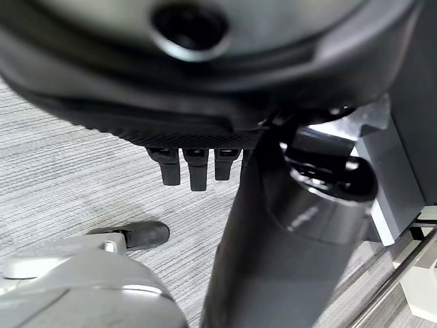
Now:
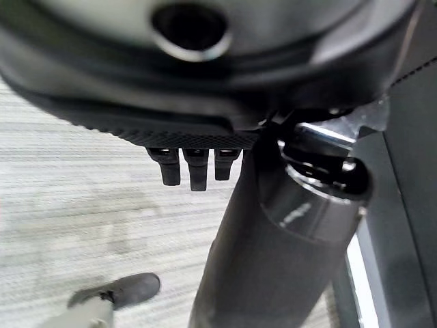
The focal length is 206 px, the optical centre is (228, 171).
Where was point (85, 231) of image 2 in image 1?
hidden
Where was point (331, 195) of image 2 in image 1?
moved
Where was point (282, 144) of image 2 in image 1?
moved
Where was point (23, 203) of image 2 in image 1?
[20, 106]
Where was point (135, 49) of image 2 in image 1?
on the gripper
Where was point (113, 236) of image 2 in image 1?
hidden
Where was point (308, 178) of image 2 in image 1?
moved
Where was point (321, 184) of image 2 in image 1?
moved
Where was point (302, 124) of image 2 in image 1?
moved
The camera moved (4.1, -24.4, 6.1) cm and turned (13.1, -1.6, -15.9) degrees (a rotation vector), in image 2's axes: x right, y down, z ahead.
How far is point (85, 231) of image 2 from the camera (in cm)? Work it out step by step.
In image 1: hidden, so can't triangulate
Depth ≈ 52.1 cm
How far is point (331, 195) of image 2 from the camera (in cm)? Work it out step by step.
In image 1: it moved, so can't triangulate
Depth ≈ 7.1 cm
